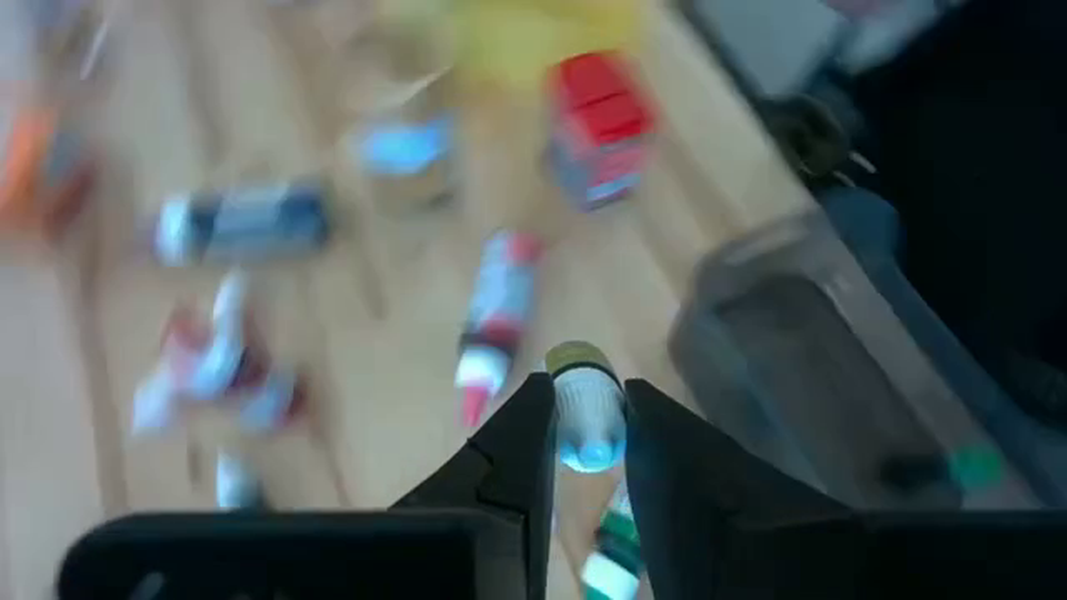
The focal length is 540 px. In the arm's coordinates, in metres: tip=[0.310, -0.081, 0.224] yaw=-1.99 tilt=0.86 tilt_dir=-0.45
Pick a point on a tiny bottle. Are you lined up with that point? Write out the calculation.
Tiny bottle: at (586, 405)
Spot straight below the gripper: (588, 399)
Offset right in the picture ~ -0.001 m
Offset up in the picture ~ -0.002 m
Picture right, in the arm's axes = (cos(yaw), sin(yaw)) = (cos(-1.99), sin(-1.99)) = (-0.407, -0.913)
Picture up, in the arm's axes = (-sin(yaw), cos(yaw)) = (0.913, -0.407)
Move = offset right * picture right + offset up * picture up = -0.001 * (-0.407, -0.913) + (-0.002) * (0.913, -0.407) = (-0.001, 0.002) m
Goal = tip + move = (0.310, -0.081) + (-0.001, 0.002) = (0.309, -0.079) m
Distance to move = sqrt((-0.001)**2 + 0.002**2) = 0.002 m
Lined up (within 0.02 m)? 0.002 < 0.02, so yes
